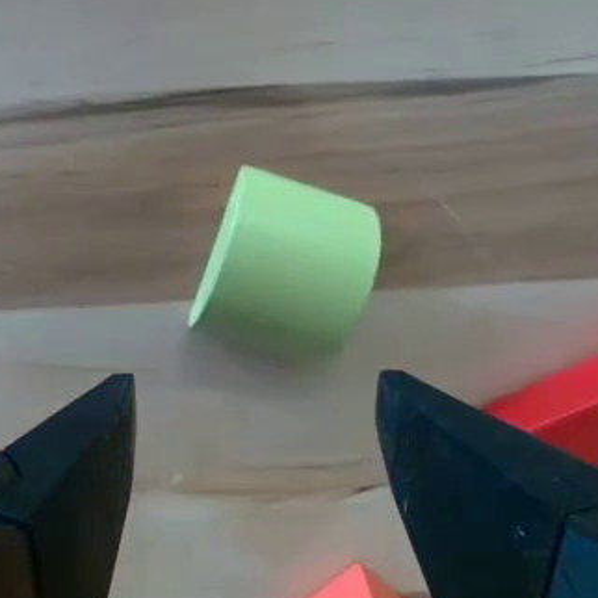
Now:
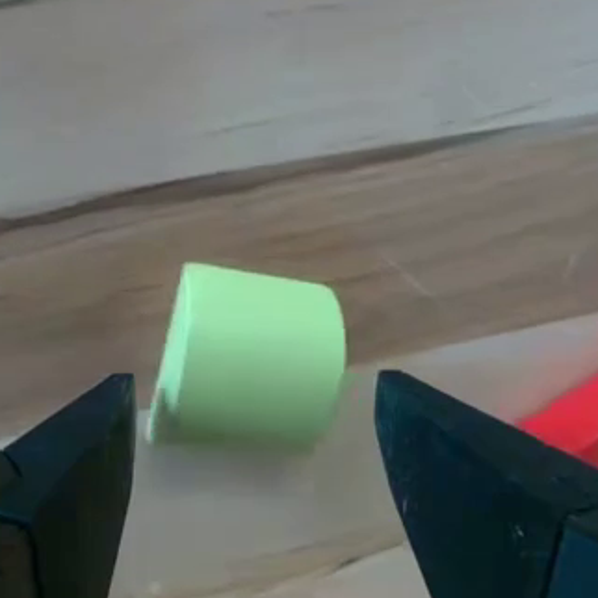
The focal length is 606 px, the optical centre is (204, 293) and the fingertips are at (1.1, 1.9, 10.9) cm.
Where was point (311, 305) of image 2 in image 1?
[352, 225]
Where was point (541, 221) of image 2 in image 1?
[588, 173]
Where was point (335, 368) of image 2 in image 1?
[363, 290]
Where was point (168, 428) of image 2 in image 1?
[206, 317]
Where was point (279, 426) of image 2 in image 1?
[306, 336]
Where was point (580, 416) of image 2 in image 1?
[593, 380]
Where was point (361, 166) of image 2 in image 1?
[414, 95]
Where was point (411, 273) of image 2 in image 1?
[453, 207]
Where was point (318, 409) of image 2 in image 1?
[343, 325]
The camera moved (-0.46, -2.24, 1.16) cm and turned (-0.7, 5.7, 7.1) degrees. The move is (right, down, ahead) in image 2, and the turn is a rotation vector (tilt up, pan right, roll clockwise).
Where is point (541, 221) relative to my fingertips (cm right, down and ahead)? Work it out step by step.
Same point in image 1: (588, 173)
Lens distortion: small
With the camera's turn undone = (588, 173) rotated by (0.7, -5.7, -7.1) degrees = (492, 131)
Disparity in y = 131 − 221 = -90 px
Pixels from centre = 131 − 293 = -162 px
Depth = (focal length × move down − pixels from centre × move ahead) / disparity = (606 × (-2.24) − (-162) × 1.16) / (-90) = (-1357.44 − (-187.92)) / (-90) = -1169.52 / (-90) = 13.0 cm
Right of the camera = (x − centre x) × depth / focal length = (541 − 204) × 13.0 / 606 = 7.2 cm
Down from the camera = (y − centre y) × depth / focal length = (221 − 293) × 13.0 / 606 = -1.5 cm
Offset = (right, down, depth) − fingertips = (7.2, -1.5, 13.0) − (1.1, 1.9, 10.9) = (6.1, -3.4, 2.1) cm
Is that point where the fingertips would close? no
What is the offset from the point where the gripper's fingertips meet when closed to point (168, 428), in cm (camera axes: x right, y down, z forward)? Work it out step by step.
Same point in image 1: (206, 317)
Lens distortion: small
With the camera's turn undone = (206, 317) rotated by (0.7, -5.7, -7.1) degrees = (148, 313)
Disparity in y = 313 − 428 = -115 px
Pixels from centre = 313 − 293 = 20 px
Depth = (focal length × move down − pixels from centre × move ahead) / disparity = (606 × (-2.24) − 20 × 1.16) / (-115) = (-1357.44 − 23.2) / (-115) = -1380.64 / (-115) = 12.0 cm
Right of the camera = (x − centre x) × depth / focal length = (168 − 204) × 12.0 / 606 = -0.7 cm
Down from the camera = (y − centre y) × depth / focal length = (428 − 293) × 12.0 / 606 = 2.7 cm
Offset = (right, down, depth) − fingertips = (-0.7, 2.7, 12.0) − (1.1, 1.9, 10.9) = (-1.8, 0.8, 1.1) cm
Is that point where the fingertips would close? maybe
